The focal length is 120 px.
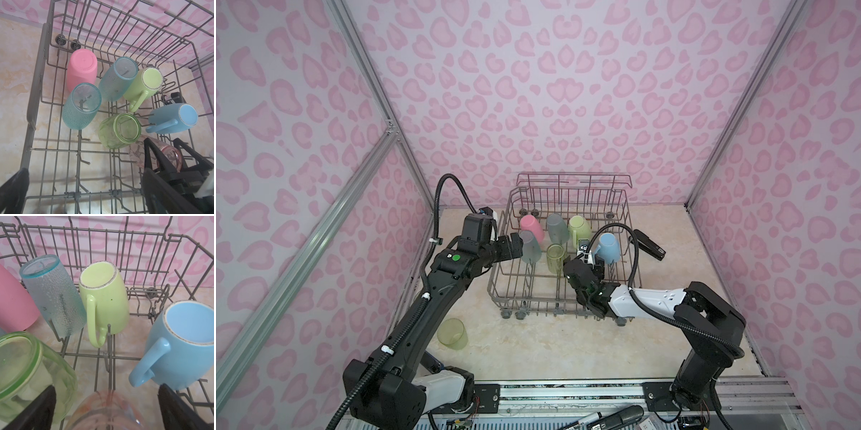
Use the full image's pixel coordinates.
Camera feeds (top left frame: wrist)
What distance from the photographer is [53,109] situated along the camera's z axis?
12.67 inches

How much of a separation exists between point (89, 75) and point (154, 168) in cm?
22.3

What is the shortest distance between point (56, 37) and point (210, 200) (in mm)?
498

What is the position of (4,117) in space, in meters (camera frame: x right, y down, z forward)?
(-0.254, 0.025, 0.254)

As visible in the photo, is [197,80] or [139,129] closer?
[139,129]

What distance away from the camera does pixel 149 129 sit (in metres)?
0.390

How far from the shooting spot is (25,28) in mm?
343

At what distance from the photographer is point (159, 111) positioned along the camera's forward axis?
40.2 cm

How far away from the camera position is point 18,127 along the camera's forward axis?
26.4cm

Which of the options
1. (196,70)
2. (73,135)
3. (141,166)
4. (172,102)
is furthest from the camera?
(196,70)

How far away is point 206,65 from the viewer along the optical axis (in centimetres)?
77.4

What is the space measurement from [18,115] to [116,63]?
274 mm

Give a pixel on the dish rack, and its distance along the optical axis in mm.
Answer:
(37, 83), 127 mm

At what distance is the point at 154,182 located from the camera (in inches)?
3.35

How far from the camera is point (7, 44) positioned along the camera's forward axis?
303 millimetres

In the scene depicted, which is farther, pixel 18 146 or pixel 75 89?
pixel 18 146

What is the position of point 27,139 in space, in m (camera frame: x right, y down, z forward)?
(-0.110, 0.042, 0.147)

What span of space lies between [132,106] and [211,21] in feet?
1.559
